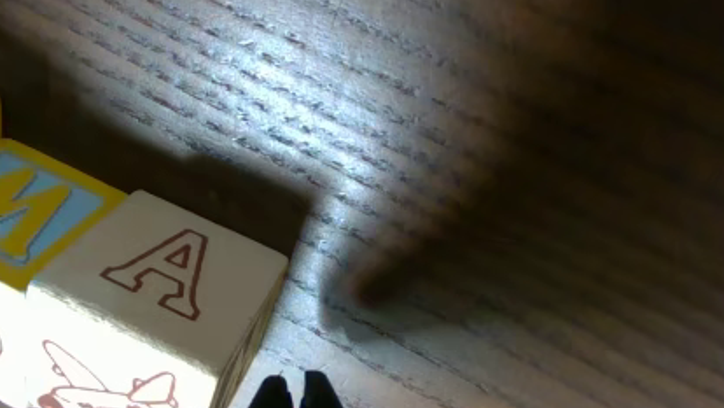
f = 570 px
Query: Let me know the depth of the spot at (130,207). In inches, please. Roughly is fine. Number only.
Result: 4
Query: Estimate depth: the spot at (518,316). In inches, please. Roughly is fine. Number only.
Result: 4
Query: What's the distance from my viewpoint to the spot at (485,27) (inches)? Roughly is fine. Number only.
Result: 3
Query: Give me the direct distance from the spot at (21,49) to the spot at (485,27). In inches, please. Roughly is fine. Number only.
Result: 3
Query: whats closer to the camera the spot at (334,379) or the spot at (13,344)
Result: spot at (13,344)
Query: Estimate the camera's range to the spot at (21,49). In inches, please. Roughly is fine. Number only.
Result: 4
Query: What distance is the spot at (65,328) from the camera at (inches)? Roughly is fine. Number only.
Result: 3
